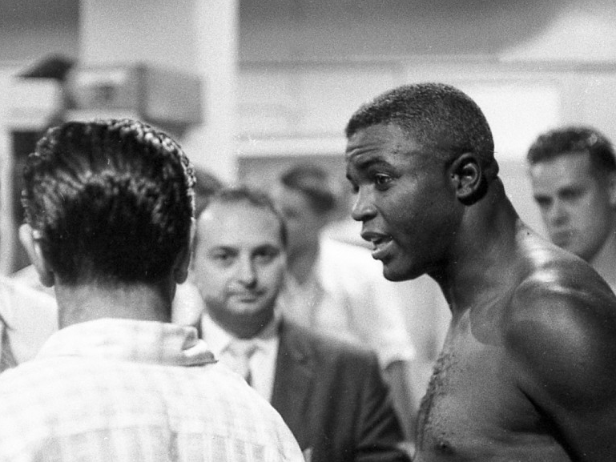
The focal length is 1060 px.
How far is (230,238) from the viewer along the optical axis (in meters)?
2.49

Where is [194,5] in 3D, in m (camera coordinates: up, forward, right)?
(1.01, 4.71, -0.51)

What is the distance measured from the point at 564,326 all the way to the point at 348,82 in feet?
14.9

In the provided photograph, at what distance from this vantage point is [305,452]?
2.16 m

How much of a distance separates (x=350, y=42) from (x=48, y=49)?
2096 millimetres

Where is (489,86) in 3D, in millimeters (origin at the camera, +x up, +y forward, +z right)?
(411, 3038, 514)

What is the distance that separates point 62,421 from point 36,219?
24 cm

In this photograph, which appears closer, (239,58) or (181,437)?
(181,437)

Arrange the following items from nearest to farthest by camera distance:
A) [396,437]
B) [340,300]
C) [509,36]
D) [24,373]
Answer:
[24,373], [396,437], [340,300], [509,36]

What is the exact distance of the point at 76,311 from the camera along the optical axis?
1.17 meters

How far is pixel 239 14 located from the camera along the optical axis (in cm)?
613

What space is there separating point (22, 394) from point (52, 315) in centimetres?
133

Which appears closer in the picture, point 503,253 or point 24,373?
point 24,373

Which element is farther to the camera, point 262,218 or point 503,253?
point 262,218

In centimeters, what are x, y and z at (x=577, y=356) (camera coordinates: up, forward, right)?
(-17, 145, 36)

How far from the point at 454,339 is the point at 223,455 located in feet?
2.19

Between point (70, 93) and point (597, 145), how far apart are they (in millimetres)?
2193

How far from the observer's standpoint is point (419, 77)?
4411 millimetres

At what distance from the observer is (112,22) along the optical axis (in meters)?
4.75

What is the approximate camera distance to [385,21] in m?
5.96

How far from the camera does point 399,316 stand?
3.88 meters

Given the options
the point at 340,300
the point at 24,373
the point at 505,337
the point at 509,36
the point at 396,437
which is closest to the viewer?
the point at 24,373

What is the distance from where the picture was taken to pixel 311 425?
2284 mm
